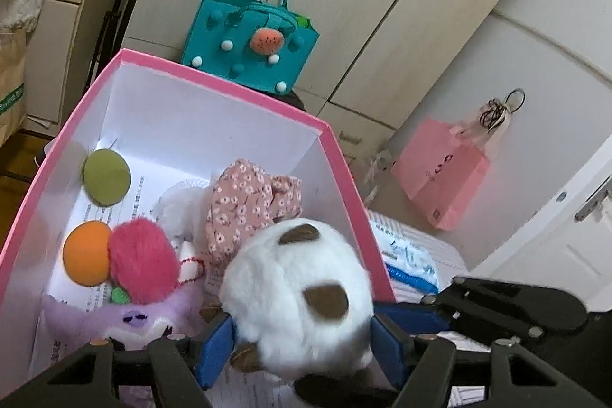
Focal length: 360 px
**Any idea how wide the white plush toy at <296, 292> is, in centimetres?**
6.6 centimetres

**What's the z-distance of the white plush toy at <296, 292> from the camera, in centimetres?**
13.9 centimetres

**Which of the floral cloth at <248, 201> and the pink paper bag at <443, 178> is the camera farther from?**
the pink paper bag

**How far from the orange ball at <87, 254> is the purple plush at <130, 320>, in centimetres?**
5.4 centimetres

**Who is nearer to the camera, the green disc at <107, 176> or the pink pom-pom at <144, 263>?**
the pink pom-pom

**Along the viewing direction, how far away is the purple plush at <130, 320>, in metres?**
0.186 metres

